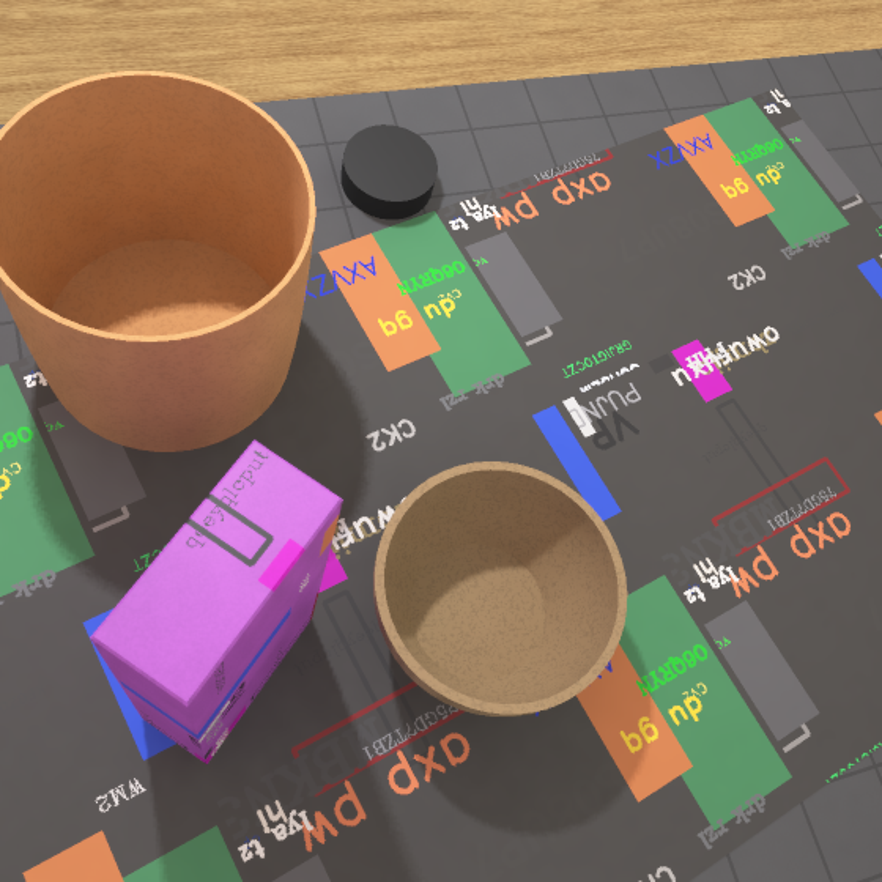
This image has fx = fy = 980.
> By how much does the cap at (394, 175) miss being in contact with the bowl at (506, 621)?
15.6 cm
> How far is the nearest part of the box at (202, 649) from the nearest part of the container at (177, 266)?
5.8 cm
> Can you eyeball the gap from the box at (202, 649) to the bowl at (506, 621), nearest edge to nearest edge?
2.0 cm
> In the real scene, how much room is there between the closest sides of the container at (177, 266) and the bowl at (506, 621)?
7.6 cm
